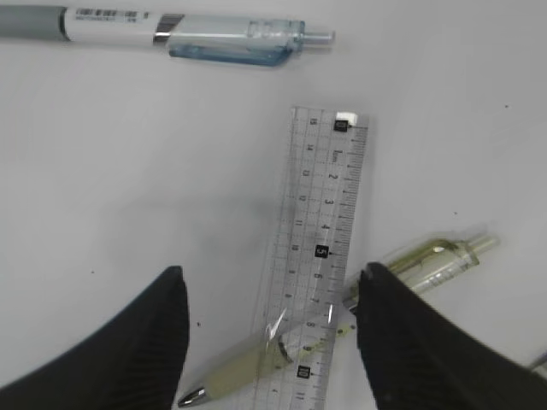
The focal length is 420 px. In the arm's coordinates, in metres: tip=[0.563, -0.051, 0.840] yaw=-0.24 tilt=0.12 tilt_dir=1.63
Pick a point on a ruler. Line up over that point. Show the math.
Ruler: at (310, 245)
Spot straight below the gripper: (273, 211)
Error right in the picture: about 0.016 m
Error up in the picture: about -0.014 m
Picture right, in the arm's axes = (cos(yaw), sin(yaw)) = (cos(-0.24), sin(-0.24)) = (0.971, -0.238)
Picture up, in the arm's axes = (-sin(yaw), cos(yaw)) = (0.238, 0.971)
Move = error right * picture right + error up * picture up = 0.016 * (0.971, -0.238) + (-0.014) * (0.238, 0.971) = (0.012, -0.017) m
Goal = tip + move = (0.563, -0.051) + (0.012, -0.017) = (0.575, -0.068) m
Distance to move = sqrt(0.012^2 + (-0.017)^2) = 0.021 m
Already lined up (within 0.02 m)? 0.021 >= 0.02, so no
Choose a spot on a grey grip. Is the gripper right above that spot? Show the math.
Grey grip: at (21, 21)
Spot straight below the gripper: (273, 211)
Error right in the picture: about -0.091 m
Error up in the picture: about 0.072 m
Picture right, in the arm's axes = (cos(yaw), sin(yaw)) = (cos(-0.24), sin(-0.24)) = (0.971, -0.238)
Picture up, in the arm's axes = (-sin(yaw), cos(yaw)) = (0.238, 0.971)
Move = error right * picture right + error up * picture up = -0.091 * (0.971, -0.238) + 0.072 * (0.238, 0.971) = (-0.071, 0.092) m
Goal = tip + move = (0.563, -0.051) + (-0.071, 0.092) = (0.492, 0.041) m
Distance to move = sqrt((-0.071)^2 + 0.092^2) = 0.116 m
Lined up (within 0.02 m)? 0.116 >= 0.02, so no
